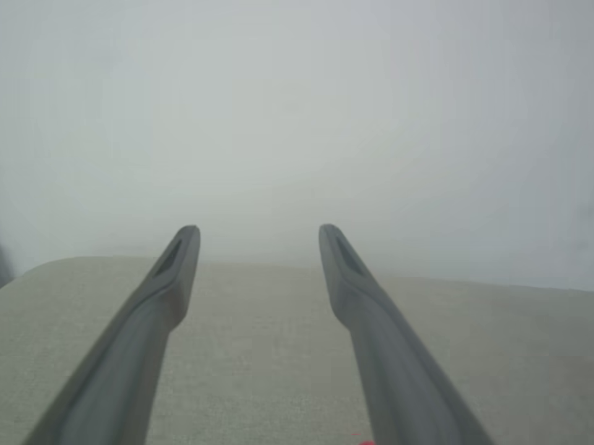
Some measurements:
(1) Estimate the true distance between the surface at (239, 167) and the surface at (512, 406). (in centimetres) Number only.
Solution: 54.1
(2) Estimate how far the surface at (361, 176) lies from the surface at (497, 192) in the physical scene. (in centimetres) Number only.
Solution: 31.1
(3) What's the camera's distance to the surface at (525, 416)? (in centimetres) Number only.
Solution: 30.0
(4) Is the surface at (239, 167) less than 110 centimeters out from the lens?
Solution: yes
